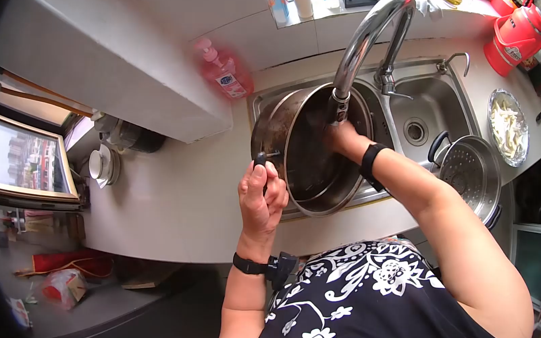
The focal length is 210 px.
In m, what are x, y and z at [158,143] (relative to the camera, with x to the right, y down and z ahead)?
(-0.389, -0.081, 0.643)

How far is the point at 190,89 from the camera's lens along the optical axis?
0.441 meters

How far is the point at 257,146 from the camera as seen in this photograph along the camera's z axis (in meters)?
0.390

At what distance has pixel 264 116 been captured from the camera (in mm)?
400

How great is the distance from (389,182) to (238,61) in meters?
0.491

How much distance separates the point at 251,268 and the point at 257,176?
168 mm

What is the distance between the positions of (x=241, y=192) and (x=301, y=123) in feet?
0.856

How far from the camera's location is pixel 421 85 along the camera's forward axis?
1.911 ft

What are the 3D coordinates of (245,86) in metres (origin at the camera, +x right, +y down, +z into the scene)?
(-0.078, -0.247, 0.594)

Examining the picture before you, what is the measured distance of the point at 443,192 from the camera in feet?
0.717

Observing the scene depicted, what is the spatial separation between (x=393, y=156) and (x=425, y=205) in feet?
0.335

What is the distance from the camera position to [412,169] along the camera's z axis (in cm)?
27.2

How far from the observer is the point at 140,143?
59.6 cm

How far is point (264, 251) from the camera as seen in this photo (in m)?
0.336

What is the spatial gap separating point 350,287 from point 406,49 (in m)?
0.732

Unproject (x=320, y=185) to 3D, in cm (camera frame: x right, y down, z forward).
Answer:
(12.9, 4.3, 52.3)

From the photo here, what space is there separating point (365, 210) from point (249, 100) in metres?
0.489

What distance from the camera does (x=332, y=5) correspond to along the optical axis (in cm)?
41.6
